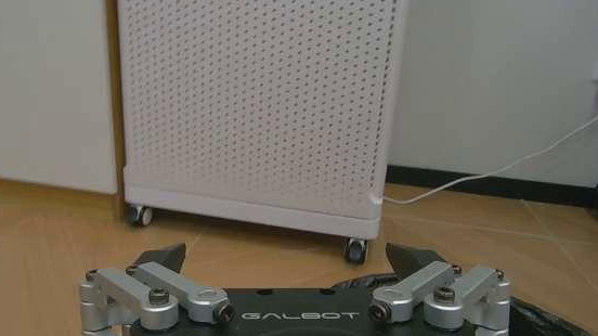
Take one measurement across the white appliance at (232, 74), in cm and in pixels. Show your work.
Real size ≈ 53.6 cm
Edge pixels: (122, 74), (398, 74)
Apparent size = 398 − 122 = 276 px
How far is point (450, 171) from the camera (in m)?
1.25
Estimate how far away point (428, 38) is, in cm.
116.0
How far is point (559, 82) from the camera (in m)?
1.11
